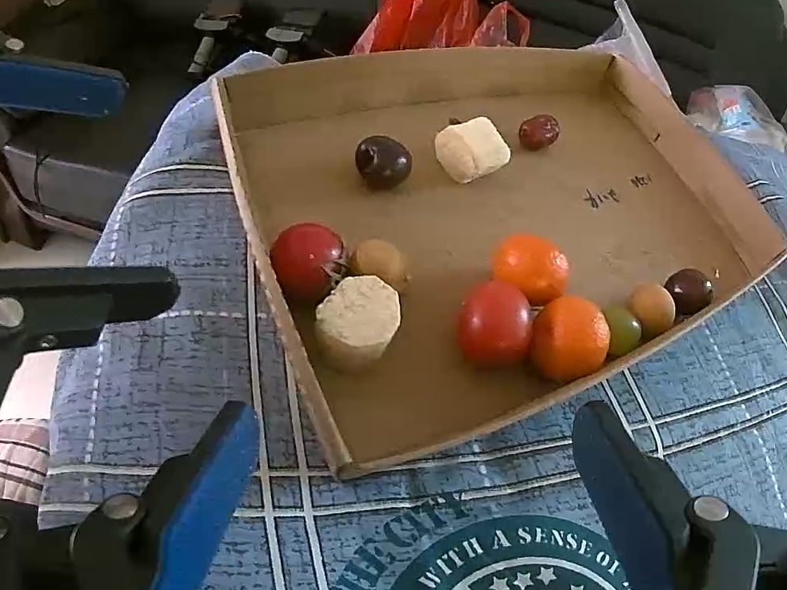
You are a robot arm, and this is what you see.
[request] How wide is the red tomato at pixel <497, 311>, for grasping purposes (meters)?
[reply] For the red tomato at pixel <497, 311>, the width is 0.028 meters.
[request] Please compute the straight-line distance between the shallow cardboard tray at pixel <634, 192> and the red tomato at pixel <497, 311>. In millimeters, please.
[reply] In the real scene, the shallow cardboard tray at pixel <634, 192> and the red tomato at pixel <497, 311> are separated by 164 millimeters, point to point.
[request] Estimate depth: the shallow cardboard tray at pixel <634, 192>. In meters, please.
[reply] The distance between the lens and the shallow cardboard tray at pixel <634, 192> is 0.289 meters.
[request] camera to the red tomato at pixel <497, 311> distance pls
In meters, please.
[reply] The camera is separated from the red tomato at pixel <497, 311> by 0.187 meters.
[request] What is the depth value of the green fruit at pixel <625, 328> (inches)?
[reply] In this image, the depth of the green fruit at pixel <625, 328> is roughly 8.2 inches.
